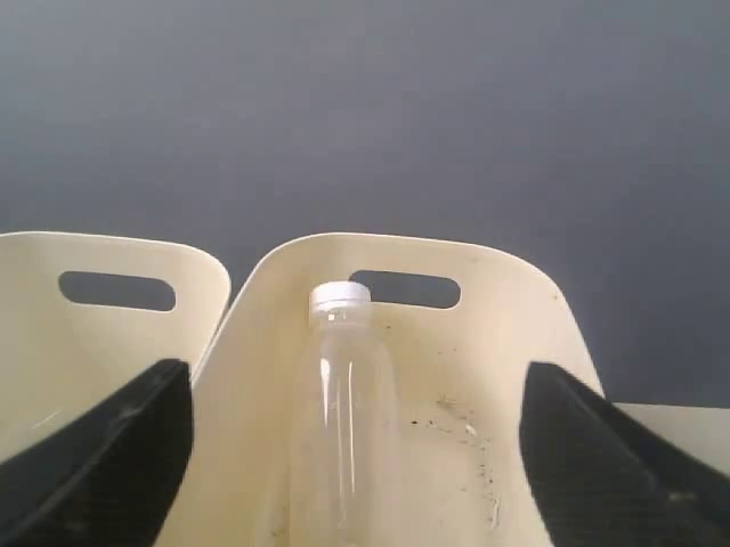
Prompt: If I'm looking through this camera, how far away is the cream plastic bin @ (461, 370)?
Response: 0.393 metres.

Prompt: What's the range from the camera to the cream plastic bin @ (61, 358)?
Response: 0.384 metres.

